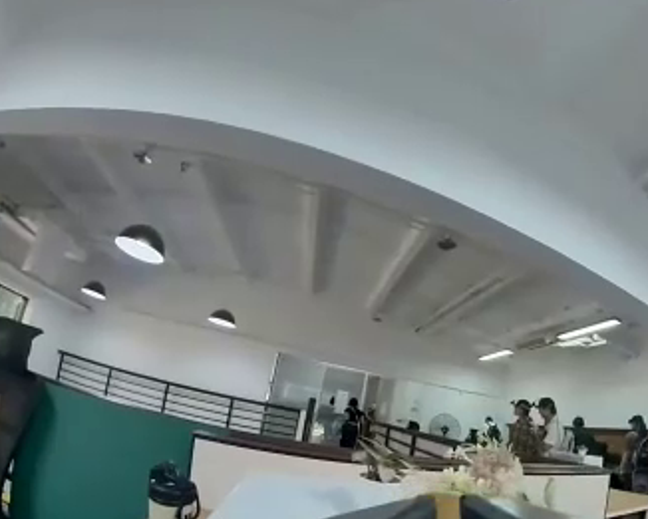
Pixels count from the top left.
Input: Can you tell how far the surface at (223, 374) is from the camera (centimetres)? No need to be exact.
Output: 573 centimetres.
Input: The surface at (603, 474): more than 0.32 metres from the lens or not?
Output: Yes.
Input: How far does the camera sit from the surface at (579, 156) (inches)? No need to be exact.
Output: 67 inches.
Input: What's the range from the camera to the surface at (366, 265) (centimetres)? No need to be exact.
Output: 495 centimetres.
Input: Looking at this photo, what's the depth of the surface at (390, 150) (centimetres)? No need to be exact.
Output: 140 centimetres.
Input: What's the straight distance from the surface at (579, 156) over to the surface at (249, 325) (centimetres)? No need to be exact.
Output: 571 centimetres.
